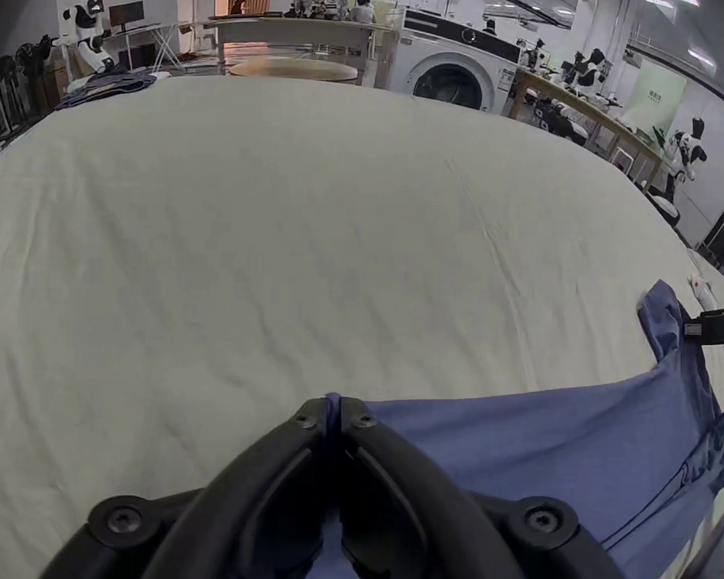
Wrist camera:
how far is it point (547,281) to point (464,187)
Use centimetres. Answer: Looks like 18.0 cm.
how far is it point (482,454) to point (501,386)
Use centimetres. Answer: Looks like 9.1 cm.
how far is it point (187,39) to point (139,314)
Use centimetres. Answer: Looks like 633.0 cm.
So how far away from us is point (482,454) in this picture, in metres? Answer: 0.144 m, roughly.
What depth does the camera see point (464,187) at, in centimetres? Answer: The camera is 40.1 cm from point (464,187).
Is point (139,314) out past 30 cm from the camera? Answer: No
